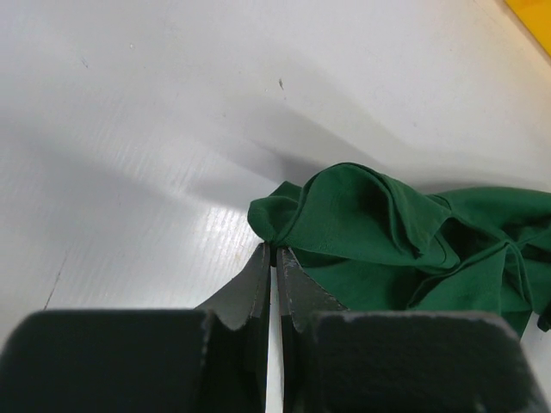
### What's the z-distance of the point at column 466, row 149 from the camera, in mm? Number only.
326

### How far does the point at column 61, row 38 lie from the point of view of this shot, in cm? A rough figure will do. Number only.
20

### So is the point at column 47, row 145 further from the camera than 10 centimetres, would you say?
yes

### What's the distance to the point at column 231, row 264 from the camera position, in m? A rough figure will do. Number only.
0.25

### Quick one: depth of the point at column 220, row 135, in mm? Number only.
236

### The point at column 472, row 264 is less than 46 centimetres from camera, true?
yes

